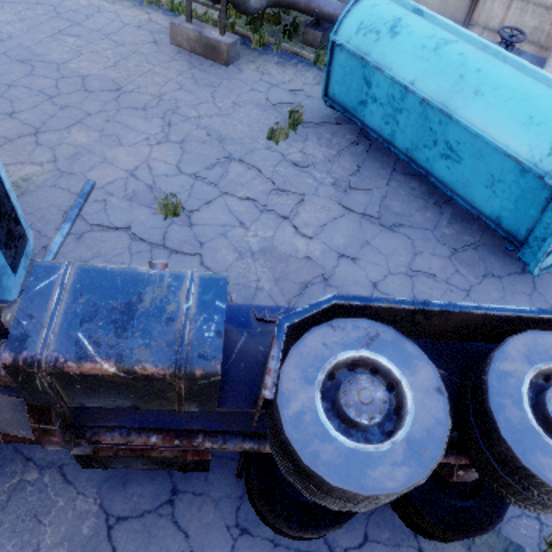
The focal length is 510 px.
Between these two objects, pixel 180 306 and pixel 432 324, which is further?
pixel 432 324

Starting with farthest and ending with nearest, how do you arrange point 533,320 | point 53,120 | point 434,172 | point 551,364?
1. point 53,120
2. point 434,172
3. point 533,320
4. point 551,364

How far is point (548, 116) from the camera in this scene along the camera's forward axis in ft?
24.2

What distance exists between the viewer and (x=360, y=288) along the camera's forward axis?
807 centimetres

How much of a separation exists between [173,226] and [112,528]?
4.47 meters

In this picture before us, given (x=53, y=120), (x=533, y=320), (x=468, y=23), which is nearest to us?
(x=533, y=320)

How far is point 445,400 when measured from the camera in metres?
3.79

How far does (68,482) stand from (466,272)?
6.55m

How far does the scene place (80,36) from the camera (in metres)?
12.4

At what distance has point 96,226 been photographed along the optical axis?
822 cm

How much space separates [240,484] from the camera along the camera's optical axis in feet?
19.5

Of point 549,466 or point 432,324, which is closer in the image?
point 549,466

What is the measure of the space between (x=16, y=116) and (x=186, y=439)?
814 cm

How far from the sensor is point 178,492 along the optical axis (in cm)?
582

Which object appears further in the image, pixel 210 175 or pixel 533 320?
pixel 210 175

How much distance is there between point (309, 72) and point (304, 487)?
1118 centimetres

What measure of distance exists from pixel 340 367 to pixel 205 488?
280 cm

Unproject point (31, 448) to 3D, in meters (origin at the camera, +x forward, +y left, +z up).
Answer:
(5.92, 2.70, -1.87)

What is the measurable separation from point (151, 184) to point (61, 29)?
6.54m

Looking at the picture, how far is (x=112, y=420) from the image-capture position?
468 centimetres

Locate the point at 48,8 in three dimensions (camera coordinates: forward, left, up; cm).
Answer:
(1316, 605, 716)

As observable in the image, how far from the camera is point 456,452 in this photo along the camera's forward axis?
4.92 metres

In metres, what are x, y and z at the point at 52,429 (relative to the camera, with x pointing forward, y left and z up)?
(4.33, 1.81, -1.22)
